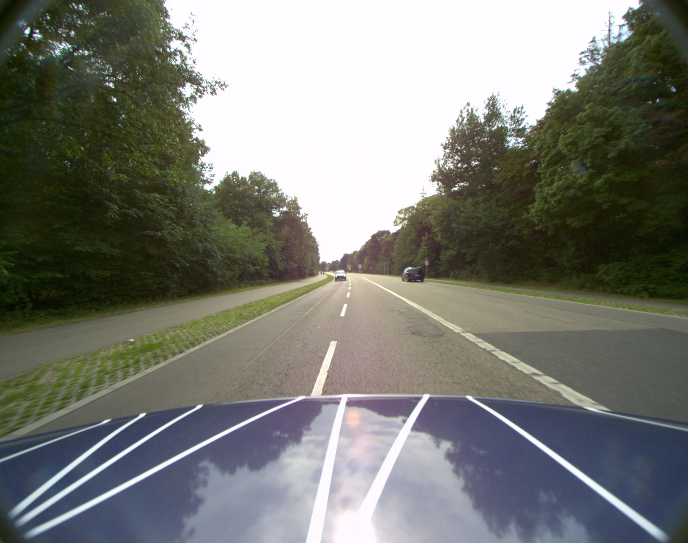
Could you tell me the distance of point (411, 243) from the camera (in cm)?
5313

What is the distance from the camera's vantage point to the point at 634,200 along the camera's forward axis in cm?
1114

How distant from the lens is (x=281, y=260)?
38.1 metres

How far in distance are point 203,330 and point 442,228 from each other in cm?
2531

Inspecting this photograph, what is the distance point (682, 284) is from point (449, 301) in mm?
11526

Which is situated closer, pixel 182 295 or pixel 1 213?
pixel 1 213

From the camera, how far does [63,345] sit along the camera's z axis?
5928 mm

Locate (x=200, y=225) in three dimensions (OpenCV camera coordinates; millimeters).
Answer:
(-8775, -2961, 14624)

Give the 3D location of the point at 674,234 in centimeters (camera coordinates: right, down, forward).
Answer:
(1599, -193, 1174)

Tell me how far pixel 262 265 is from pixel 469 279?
25.6 m

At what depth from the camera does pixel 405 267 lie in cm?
5908

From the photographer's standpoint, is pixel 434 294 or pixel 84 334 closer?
pixel 84 334

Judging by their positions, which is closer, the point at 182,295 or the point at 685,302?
the point at 685,302

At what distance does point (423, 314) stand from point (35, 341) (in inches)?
438

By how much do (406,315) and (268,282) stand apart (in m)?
25.4

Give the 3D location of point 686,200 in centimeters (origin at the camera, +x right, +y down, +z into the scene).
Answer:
(1421, -309, 1006)

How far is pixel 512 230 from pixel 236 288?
25.2 meters

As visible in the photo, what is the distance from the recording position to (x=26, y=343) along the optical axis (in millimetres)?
6077

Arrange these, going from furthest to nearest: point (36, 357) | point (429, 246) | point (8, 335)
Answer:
point (429, 246) > point (8, 335) > point (36, 357)

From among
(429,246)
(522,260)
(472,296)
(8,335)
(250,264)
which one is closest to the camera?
(8,335)

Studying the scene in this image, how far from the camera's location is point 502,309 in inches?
356

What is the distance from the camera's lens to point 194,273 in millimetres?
15664

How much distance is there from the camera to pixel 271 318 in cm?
909
